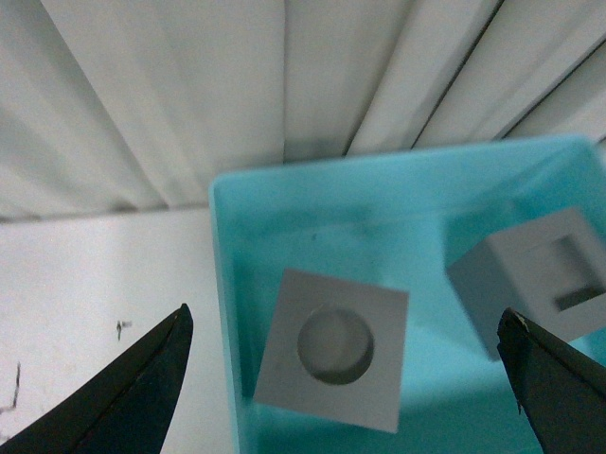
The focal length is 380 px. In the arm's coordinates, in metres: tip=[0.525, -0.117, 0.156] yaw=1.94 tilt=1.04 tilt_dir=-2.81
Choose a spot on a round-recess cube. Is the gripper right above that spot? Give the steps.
Round-recess cube: at (289, 379)
Going straight down, the gripper lands at: (297, 386)
Offset right in the picture ≈ -0.005 m
Offset up in the picture ≈ 0.004 m
Picture right, in the arm's axes = (cos(yaw), sin(yaw)) = (cos(1.94), sin(1.94)) = (-0.361, 0.933)
Picture up, in the arm's axes = (-sin(yaw), cos(yaw)) = (-0.933, -0.361)
Move = offset right × picture right + offset up × picture up = -0.005 × (-0.361, 0.933) + 0.004 × (-0.933, -0.361) = (-0.002, -0.006) m
New position = tip + move = (0.525, -0.117) + (-0.002, -0.006) = (0.523, -0.123) m
Length of the move = √((-0.002)² + (-0.006)²) = 0.006 m
Lined up (within 0.02 m)? 0.006 < 0.02, so yes
